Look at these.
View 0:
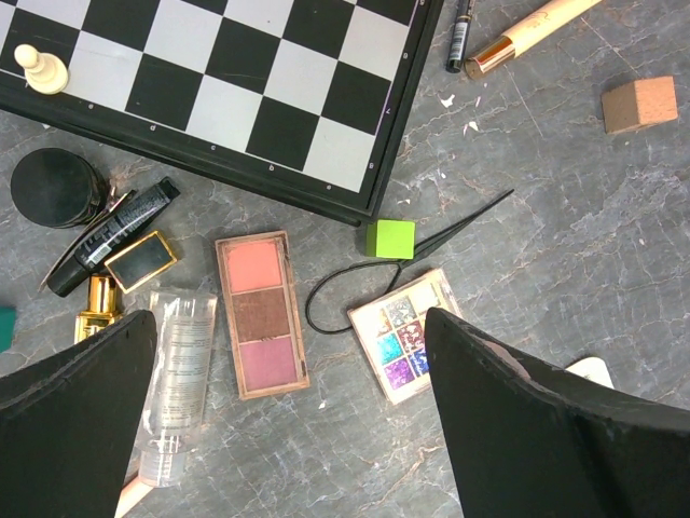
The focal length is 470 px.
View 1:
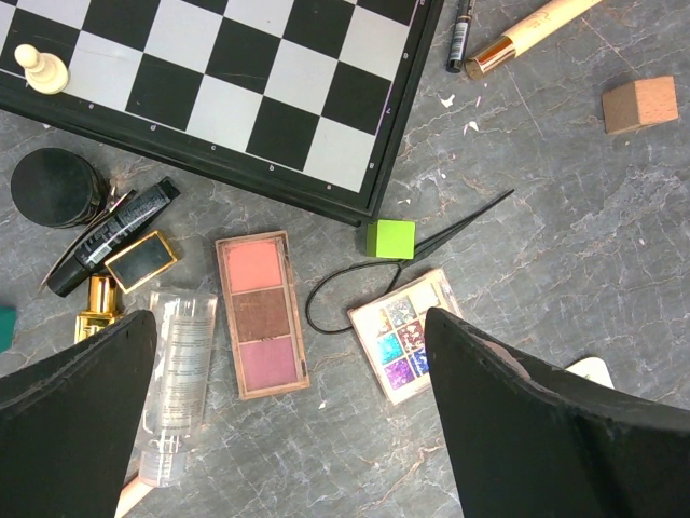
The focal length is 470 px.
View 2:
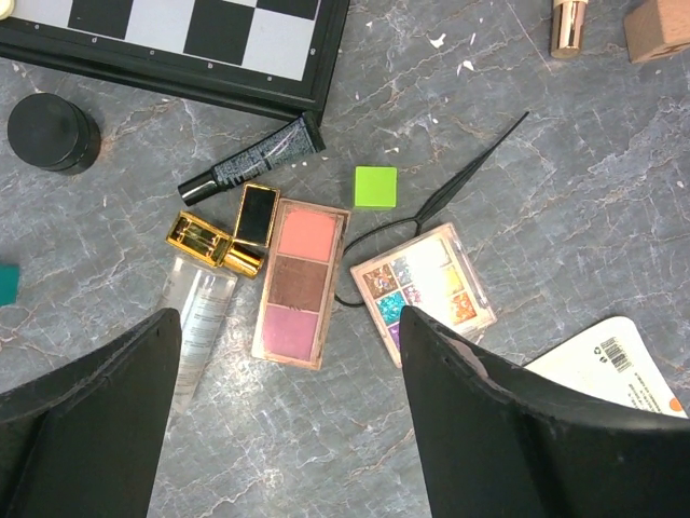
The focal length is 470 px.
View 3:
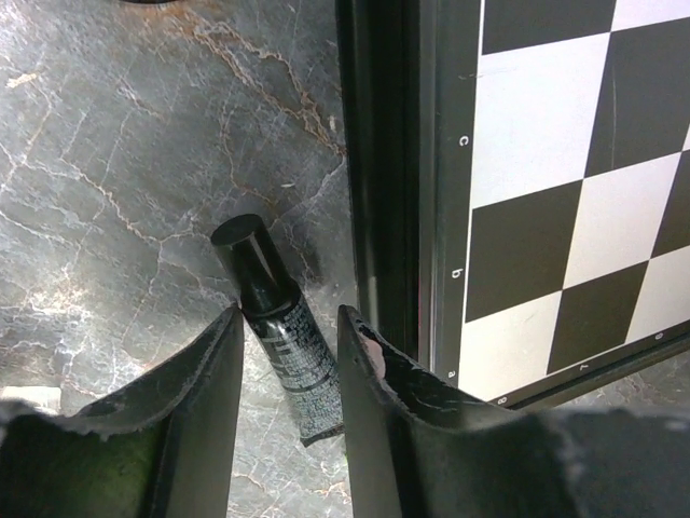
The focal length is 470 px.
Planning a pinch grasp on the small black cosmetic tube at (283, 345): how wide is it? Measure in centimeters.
1.8 cm
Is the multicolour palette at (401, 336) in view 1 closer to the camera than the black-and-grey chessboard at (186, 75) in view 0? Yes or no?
no
